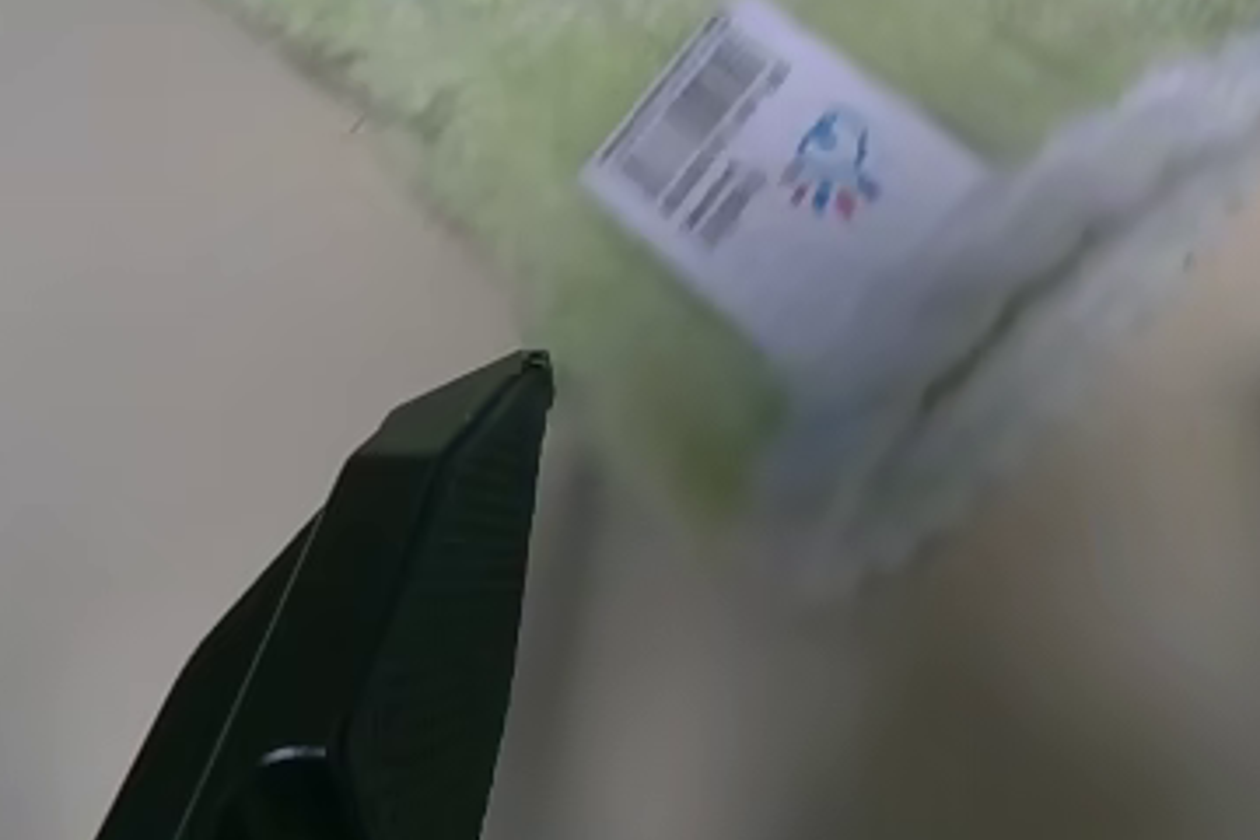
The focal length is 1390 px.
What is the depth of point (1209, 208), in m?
0.171
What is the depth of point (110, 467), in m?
0.185
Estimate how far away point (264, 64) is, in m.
0.211
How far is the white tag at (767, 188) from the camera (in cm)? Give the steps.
Real size ≈ 3.4 cm
Edges: (690, 280), (863, 77)
Size in pixels = √((863 - 690)² + (280 - 77)²) = 267 px
Depth = focal length × real size / size in pixels = 1390 × 3.4 / 267 = 17.7 cm
